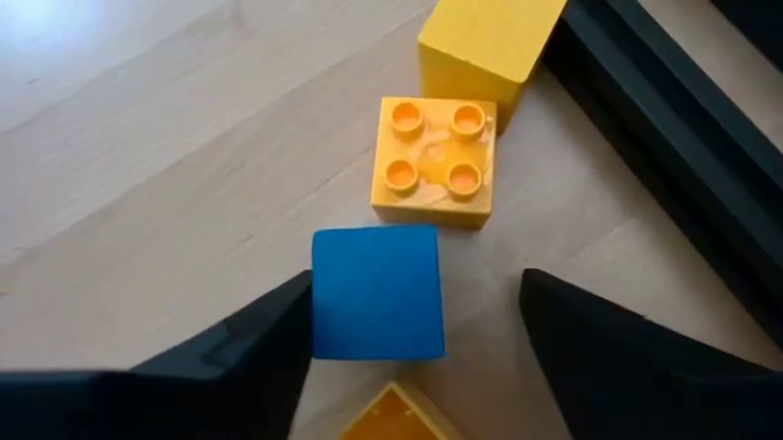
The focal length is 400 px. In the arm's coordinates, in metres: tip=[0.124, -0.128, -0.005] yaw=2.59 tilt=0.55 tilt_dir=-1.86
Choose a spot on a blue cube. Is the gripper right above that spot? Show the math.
Blue cube: pixel (376, 293)
Where the gripper would land: (431, 288)
Error right in the image ≈ -0.012 m
Error up in the image ≈ -0.002 m
Image right, in the arm's axes = (cos(yaw), sin(yaw)) = (cos(2.59), sin(2.59)) = (-0.852, 0.524)
Image up, in the arm's axes = (-sin(yaw), cos(yaw)) = (-0.524, -0.852)
Move = error right * image right + error up * image up = -0.012 * (-0.852, 0.524) + (-0.002) * (-0.524, -0.852) = (0.011, -0.005) m
New position = tip + move = (0.124, -0.128) + (0.011, -0.005) = (0.135, -0.133) m
Length of the move = sqrt(0.011^2 + (-0.005)^2) = 0.012 m
Lined up (within 0.02 m)? 0.012 < 0.02, so yes
